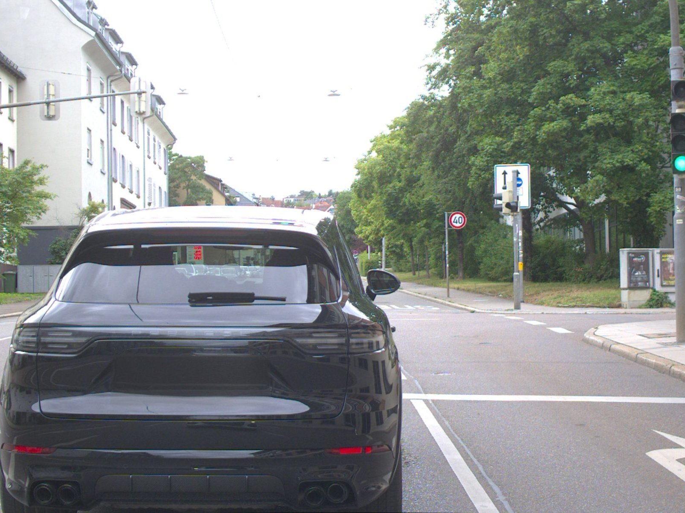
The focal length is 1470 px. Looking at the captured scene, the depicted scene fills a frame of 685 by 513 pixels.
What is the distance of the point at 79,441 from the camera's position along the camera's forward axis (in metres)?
6.48

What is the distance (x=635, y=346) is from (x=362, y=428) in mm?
13762

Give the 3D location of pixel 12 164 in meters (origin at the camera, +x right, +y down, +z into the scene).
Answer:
(-14.58, -4.05, 64.76)

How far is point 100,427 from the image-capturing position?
6.41 metres

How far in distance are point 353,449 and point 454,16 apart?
4859cm

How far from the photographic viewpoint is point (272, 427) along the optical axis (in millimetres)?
6701

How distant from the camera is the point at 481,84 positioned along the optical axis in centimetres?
4471

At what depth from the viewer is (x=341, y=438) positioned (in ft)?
21.4

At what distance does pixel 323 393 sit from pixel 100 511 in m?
1.12

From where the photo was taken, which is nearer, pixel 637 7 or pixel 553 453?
pixel 553 453

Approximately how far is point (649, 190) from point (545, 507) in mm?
33591

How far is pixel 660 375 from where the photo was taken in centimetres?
1695

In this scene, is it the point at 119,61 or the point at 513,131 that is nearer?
the point at 513,131

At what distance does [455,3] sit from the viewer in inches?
2143

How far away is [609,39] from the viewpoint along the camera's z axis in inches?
1630

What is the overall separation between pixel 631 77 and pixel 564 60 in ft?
7.49

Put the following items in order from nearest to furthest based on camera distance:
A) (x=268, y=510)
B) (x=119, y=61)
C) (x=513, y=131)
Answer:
(x=268, y=510) → (x=513, y=131) → (x=119, y=61)

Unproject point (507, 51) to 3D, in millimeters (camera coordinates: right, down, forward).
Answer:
(5283, -6490, 46826)

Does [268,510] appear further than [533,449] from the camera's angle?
No

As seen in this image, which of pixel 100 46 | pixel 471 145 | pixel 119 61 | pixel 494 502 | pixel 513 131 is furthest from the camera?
pixel 119 61

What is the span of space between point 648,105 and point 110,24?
1591 inches

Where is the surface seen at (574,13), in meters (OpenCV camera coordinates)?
(7.26, -7.56, 45.96)

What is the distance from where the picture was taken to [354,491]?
6.45 meters
